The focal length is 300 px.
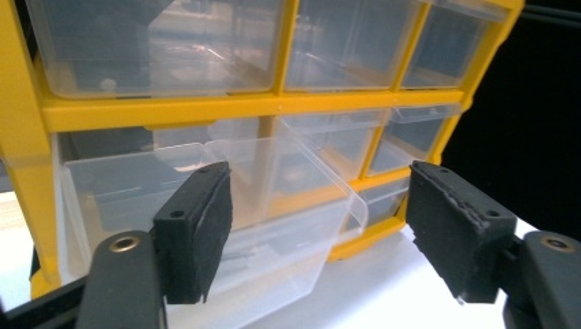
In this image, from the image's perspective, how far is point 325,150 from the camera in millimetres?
255

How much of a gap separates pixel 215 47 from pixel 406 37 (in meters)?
0.155

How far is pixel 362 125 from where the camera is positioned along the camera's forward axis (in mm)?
245

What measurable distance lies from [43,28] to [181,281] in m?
0.118

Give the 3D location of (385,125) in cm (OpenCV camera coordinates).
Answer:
(9.2, -3.7, 28.1)

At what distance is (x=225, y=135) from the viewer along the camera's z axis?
0.195 m

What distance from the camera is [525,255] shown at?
0.063 meters

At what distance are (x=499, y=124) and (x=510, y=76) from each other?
0.384 ft

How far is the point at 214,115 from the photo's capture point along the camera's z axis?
16.7cm

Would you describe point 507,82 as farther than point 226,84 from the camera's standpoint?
Yes

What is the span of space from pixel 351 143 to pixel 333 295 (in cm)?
17.1

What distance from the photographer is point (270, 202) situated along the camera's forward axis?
0.211 m

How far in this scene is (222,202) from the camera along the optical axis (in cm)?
8.8

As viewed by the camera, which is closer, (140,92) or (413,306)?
(140,92)

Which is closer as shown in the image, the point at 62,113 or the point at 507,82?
the point at 62,113

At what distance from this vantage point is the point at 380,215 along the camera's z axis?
1.304 feet

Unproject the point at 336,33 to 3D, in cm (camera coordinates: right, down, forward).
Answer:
(3.1, -8.7, 19.7)
